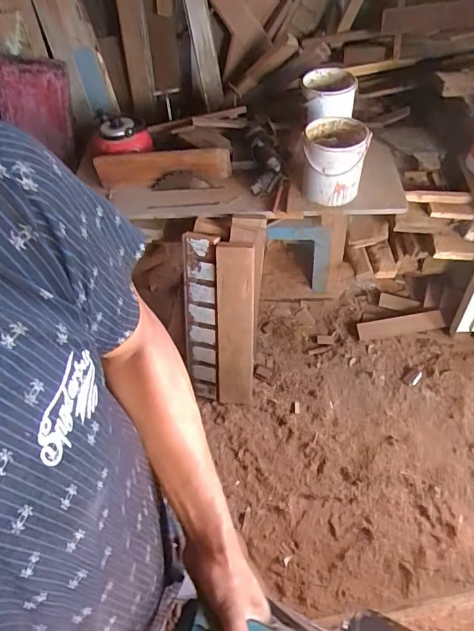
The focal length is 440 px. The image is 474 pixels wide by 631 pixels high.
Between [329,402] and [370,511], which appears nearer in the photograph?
[370,511]

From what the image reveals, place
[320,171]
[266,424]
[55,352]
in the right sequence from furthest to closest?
1. [266,424]
2. [320,171]
3. [55,352]

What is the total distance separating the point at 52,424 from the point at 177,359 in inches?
9.30

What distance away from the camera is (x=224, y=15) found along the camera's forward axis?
5.831 feet

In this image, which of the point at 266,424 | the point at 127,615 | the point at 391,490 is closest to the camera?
the point at 127,615

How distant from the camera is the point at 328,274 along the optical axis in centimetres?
171.4

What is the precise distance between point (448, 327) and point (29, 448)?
5.655 feet

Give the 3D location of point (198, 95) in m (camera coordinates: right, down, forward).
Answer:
(-0.153, -0.883, 1.765)

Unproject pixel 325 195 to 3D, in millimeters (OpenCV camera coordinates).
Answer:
(267, -366, 1337)

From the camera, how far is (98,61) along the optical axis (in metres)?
1.861

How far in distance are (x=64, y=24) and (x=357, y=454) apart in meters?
2.021

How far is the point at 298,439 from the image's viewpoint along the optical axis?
4.960 ft

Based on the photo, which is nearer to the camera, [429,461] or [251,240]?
[251,240]

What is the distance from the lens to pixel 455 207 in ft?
4.771

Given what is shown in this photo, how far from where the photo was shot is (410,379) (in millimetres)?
1624

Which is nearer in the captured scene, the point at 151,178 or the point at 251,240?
the point at 251,240

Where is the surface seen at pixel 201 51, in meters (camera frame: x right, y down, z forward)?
(-0.130, -0.962, 1.610)

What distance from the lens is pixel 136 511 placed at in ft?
1.283

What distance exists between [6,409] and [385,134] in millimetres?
1601

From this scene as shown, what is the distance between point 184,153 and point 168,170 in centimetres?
8.2

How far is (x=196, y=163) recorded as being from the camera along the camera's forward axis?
57.57 inches

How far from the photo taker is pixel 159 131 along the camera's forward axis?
159.4 centimetres

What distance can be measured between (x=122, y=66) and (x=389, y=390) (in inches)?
67.90
